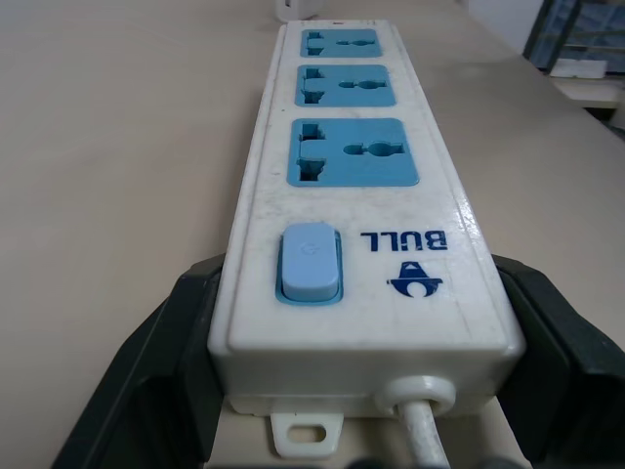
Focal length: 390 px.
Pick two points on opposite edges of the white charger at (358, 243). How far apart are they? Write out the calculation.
Actual span ≈ 5.6 cm
Endpoints: (235, 218), (496, 272)
Span in pixels = √((496 - 235)² + (272 - 218)²) = 267 px
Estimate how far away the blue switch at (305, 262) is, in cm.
7.5
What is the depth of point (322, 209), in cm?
8.6
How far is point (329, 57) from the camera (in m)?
0.15
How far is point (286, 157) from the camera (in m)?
0.10
